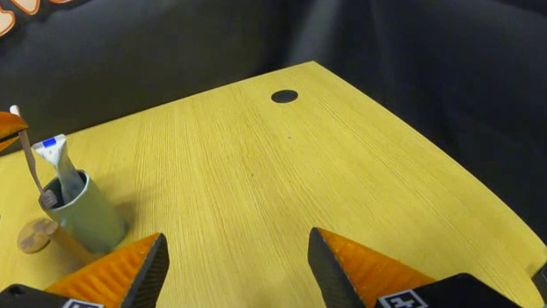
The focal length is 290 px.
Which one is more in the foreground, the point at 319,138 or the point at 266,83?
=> point at 319,138
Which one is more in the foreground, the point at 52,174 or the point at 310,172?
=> point at 310,172
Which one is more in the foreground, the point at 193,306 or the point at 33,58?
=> point at 193,306
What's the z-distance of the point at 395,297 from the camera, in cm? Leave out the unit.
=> 7.9
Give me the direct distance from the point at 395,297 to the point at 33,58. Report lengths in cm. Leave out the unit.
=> 72.4
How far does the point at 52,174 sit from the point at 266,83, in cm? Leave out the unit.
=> 52.2
